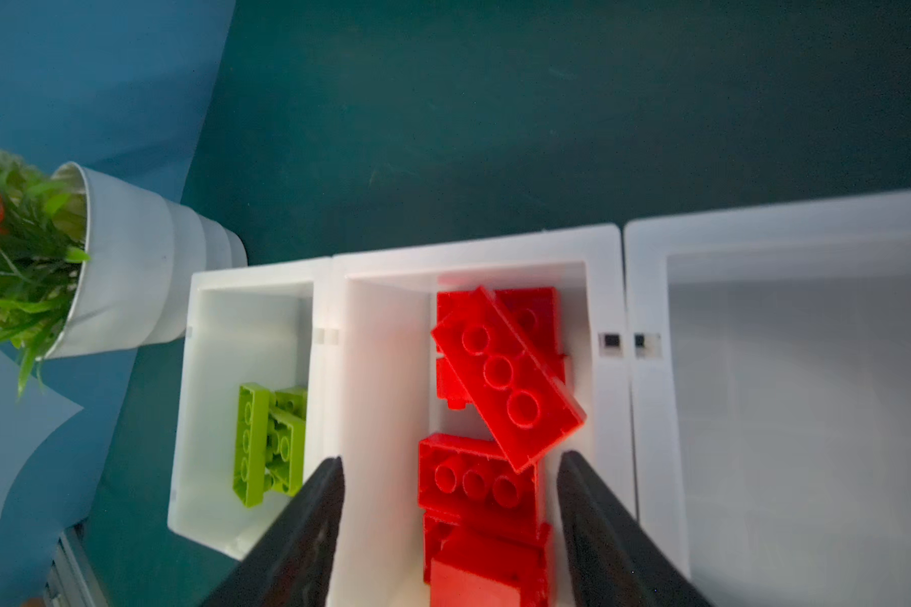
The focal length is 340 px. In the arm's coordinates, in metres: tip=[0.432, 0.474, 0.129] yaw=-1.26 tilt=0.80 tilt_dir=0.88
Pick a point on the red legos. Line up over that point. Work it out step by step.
Red legos: pixel (508, 379)
Going straight down, the gripper lands at: (493, 434)
Offset right in the picture ≈ 0.008 m
Offset up in the picture ≈ 0.021 m
Picture right, in the arm's axes = (cos(yaw), sin(yaw)) = (cos(-1.26), sin(-1.26)) = (0.306, -0.952)
Picture up, in the arm's axes = (-sin(yaw), cos(yaw)) = (0.952, 0.306)
Move = offset right × picture right + offset up × picture up = 0.008 × (0.306, -0.952) + 0.021 × (0.952, 0.306) = (0.022, -0.001) m
Goal = tip + move = (0.432, 0.474) + (0.022, -0.001) = (0.454, 0.473) m
Distance to move = √(0.022² + (-0.001)²) = 0.022 m
Lined up already (within 0.02 m)? 0.022 ≥ 0.02, so no
